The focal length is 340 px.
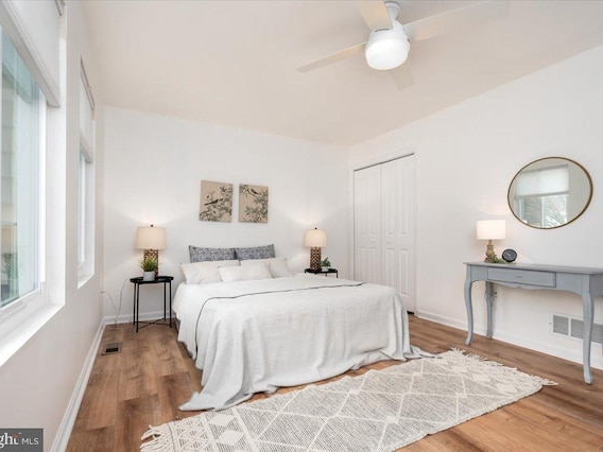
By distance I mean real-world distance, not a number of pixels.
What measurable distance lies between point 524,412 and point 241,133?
14.6ft

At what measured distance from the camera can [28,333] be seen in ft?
4.16

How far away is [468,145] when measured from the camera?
12.6 ft

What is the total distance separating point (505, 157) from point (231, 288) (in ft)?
10.1

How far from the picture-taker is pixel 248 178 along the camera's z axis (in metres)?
5.00

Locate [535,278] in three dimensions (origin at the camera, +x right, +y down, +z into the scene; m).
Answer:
(1.95, 0.44, 2.78)

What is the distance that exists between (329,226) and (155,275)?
9.22 feet

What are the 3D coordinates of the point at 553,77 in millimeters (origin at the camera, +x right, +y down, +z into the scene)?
(2317, -1360, 3060)

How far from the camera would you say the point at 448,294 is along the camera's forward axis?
4007 millimetres

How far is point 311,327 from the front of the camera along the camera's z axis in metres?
2.57

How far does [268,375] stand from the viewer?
2.36m

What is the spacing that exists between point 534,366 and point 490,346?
19.7 inches

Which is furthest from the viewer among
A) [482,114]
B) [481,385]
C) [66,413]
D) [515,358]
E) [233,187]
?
[233,187]

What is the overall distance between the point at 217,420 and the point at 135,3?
272 centimetres

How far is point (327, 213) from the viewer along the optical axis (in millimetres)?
5678

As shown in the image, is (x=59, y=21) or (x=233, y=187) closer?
(x=59, y=21)

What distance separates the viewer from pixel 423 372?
2.58 metres

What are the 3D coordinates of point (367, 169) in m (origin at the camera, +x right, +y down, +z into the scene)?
(1.08, -0.92, 5.47)

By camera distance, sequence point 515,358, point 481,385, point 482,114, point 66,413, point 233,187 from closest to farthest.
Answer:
point 66,413, point 481,385, point 515,358, point 482,114, point 233,187

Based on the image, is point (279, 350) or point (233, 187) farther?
point (233, 187)

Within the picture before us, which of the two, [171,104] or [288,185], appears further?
[288,185]

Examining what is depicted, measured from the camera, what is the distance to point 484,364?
2753 mm

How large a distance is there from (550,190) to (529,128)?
650mm
